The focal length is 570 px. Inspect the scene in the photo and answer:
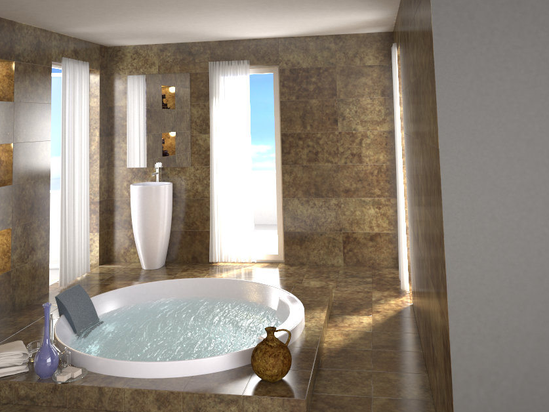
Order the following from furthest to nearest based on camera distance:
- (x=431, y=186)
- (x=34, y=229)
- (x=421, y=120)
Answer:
(x=34, y=229) → (x=421, y=120) → (x=431, y=186)

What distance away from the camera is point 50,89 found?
540 centimetres

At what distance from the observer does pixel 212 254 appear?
21.6 feet

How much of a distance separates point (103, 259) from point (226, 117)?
7.02 feet

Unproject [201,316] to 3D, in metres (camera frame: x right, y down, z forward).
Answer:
(-0.56, 0.82, 4.68)

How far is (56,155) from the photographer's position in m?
6.49

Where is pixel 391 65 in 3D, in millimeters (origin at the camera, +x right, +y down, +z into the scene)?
(1277, -1486, 5993)

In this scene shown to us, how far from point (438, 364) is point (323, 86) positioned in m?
3.72

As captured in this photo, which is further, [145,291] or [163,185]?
[163,185]

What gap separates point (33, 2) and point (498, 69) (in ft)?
11.1

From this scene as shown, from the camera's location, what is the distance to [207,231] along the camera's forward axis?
21.7ft

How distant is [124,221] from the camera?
6763 mm

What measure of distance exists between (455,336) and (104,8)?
137 inches

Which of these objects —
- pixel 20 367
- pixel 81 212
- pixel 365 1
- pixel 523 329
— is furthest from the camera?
pixel 81 212

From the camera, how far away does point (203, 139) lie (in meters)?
6.47

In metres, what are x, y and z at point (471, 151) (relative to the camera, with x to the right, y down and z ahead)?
(0.80, -0.22, 2.34)

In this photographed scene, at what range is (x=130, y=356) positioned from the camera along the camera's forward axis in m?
3.95

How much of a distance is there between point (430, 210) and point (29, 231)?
3.81 m

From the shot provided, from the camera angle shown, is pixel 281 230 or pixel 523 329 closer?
pixel 523 329

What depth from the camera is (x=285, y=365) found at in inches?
134

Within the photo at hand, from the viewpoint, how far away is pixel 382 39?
5963mm

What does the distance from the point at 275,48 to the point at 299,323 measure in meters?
3.23
